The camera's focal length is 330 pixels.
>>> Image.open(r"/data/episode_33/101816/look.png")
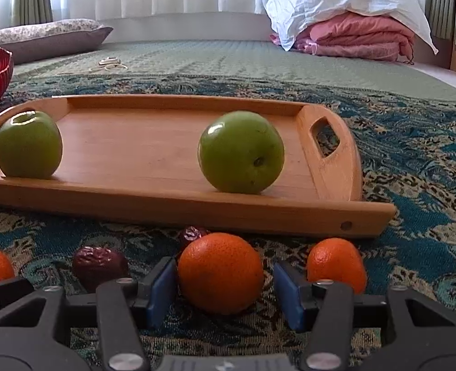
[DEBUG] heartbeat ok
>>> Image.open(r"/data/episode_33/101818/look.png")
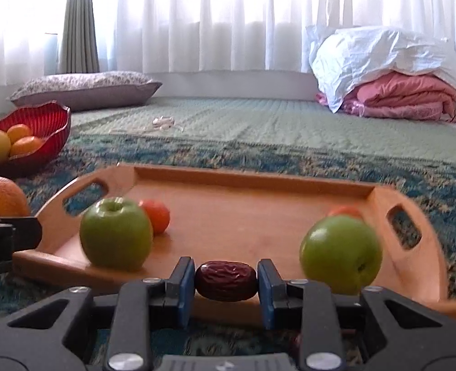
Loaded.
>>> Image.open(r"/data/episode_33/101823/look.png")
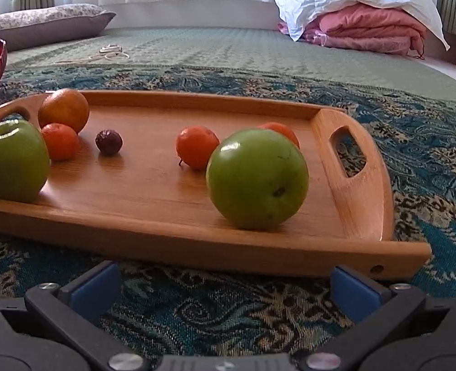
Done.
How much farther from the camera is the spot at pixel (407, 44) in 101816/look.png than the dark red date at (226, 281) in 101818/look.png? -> 110.0 cm.
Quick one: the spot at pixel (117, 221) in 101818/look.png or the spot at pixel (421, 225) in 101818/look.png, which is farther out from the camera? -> The spot at pixel (421, 225) in 101818/look.png.
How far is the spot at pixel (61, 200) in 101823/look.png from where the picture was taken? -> 22.0 cm.
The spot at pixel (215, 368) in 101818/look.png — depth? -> 5.6 cm.
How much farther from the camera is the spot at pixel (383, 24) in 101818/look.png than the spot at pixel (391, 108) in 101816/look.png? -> 97.2 cm.
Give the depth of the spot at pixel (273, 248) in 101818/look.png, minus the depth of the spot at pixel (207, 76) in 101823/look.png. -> -27.8 cm.
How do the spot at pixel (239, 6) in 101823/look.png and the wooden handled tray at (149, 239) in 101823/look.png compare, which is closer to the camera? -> The wooden handled tray at (149, 239) in 101823/look.png.
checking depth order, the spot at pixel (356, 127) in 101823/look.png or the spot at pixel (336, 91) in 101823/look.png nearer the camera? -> The spot at pixel (356, 127) in 101823/look.png.
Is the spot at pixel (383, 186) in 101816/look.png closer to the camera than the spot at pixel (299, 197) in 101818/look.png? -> Yes.
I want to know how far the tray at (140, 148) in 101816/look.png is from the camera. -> 31.4 cm.
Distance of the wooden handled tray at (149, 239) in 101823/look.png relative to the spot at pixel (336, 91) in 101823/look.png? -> 44.0 cm.
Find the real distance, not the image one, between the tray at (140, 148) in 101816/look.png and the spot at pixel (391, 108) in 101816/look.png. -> 43.0 cm.
